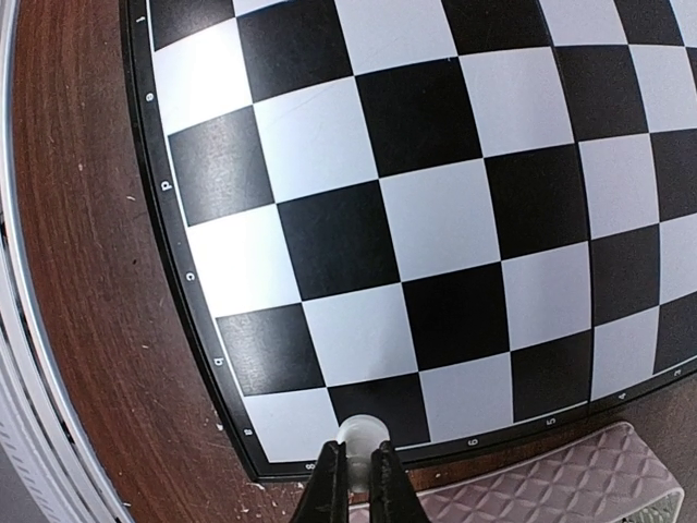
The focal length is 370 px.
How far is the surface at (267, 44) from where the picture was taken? 0.098 m.
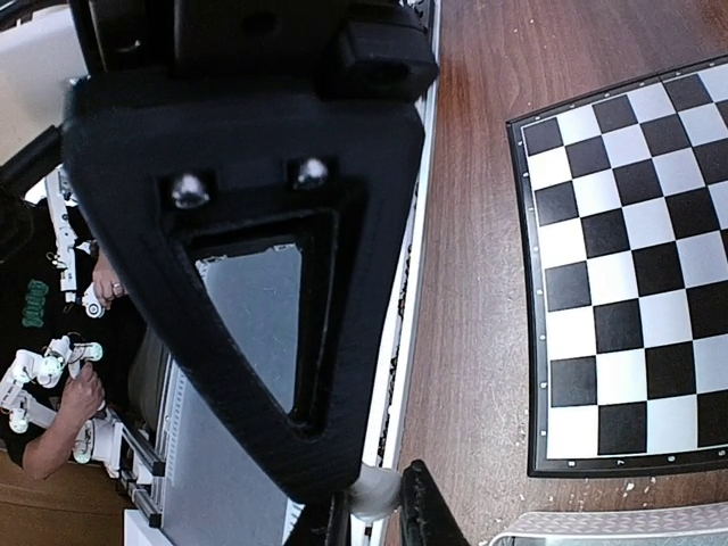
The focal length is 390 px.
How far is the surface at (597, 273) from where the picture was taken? 0.220 m.
